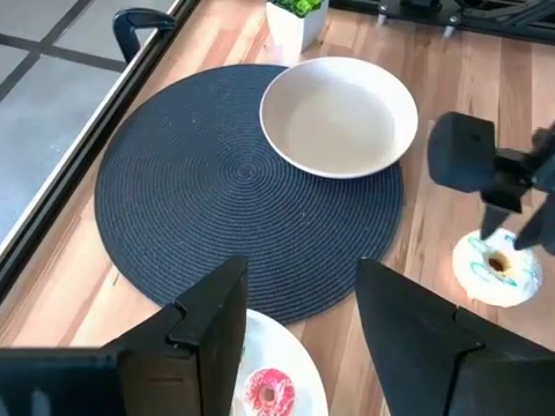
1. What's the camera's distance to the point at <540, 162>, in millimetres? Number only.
268
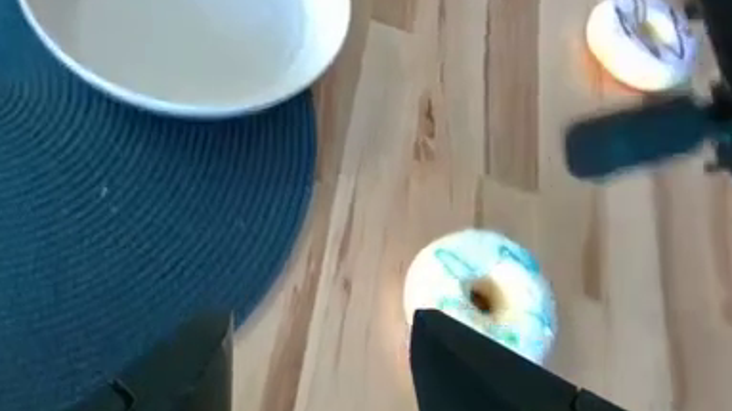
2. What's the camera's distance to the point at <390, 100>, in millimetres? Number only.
421
